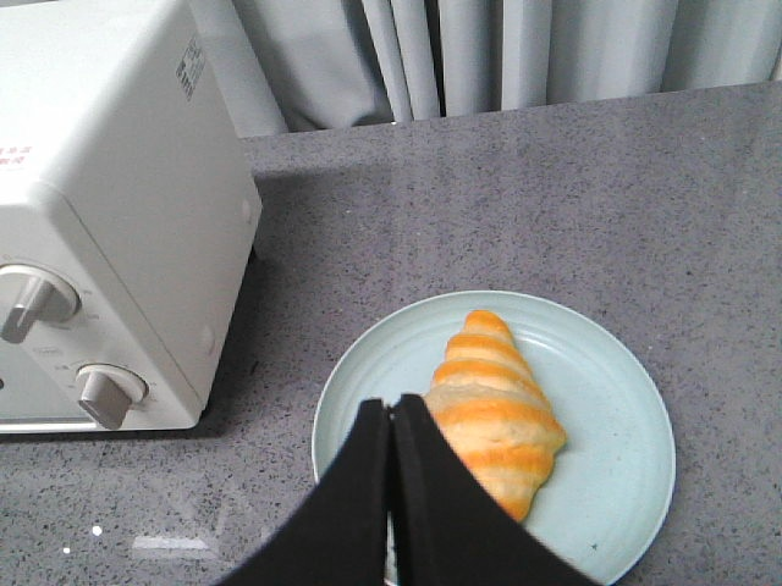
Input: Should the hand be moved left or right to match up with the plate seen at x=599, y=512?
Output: right
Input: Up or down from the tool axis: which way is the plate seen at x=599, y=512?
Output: down
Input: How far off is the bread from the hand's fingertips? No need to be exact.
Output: 21cm
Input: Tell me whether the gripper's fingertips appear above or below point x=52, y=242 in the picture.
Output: below
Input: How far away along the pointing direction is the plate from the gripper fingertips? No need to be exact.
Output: 16cm
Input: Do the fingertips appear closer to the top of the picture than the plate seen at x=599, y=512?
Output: yes
